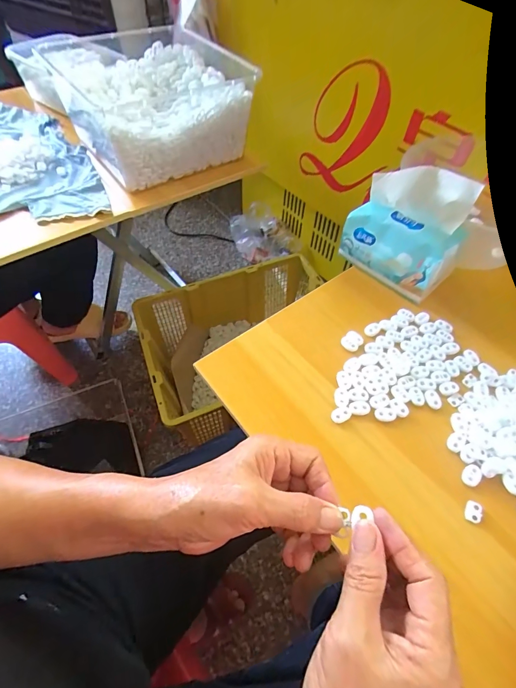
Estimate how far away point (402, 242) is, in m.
0.420
